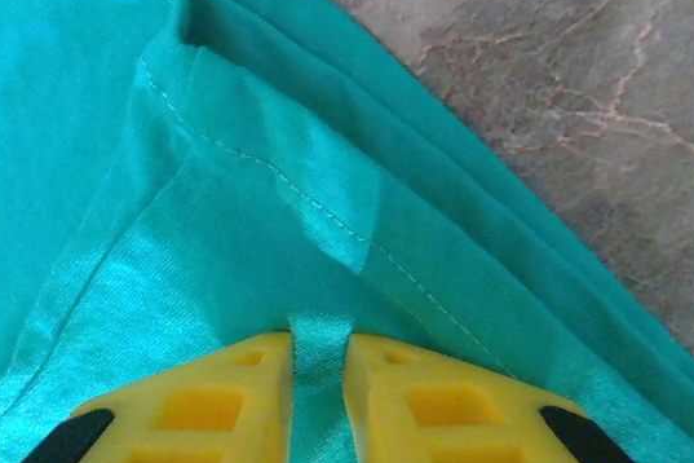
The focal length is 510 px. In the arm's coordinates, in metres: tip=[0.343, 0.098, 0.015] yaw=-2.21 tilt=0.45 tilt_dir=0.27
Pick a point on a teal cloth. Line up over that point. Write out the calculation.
Teal cloth: at (169, 162)
Going straight down, the gripper lands at: (325, 354)
Offset right in the image ~ -0.027 m
Offset up in the image ~ 0.036 m
Image right, in the arm's axes = (cos(yaw), sin(yaw)) = (cos(-2.21), sin(-2.21)) = (-0.597, -0.803)
Image up, in the arm's axes = (-sin(yaw), cos(yaw)) = (0.803, -0.597)
Move = offset right * image right + offset up * image up = -0.027 * (-0.597, -0.803) + 0.036 * (0.803, -0.597) = (0.045, 0.000) m
New position = tip + move = (0.343, 0.098) + (0.045, 0.000) = (0.388, 0.098) m
Distance to move = sqrt(0.045**2 + 0.000**2) = 0.045 m
Lined up already (within 0.02 m)? 0.045 >= 0.02, so no
